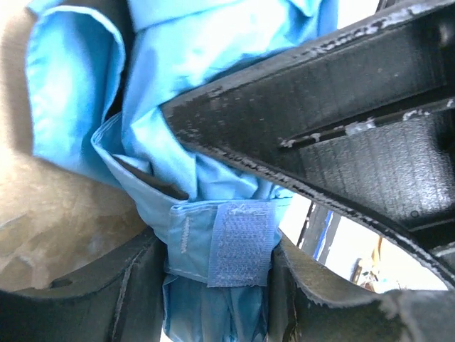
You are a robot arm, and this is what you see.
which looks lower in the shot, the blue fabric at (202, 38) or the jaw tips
The jaw tips.
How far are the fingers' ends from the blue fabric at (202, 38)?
9.3 cm.
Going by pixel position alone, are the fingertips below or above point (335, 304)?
Above.
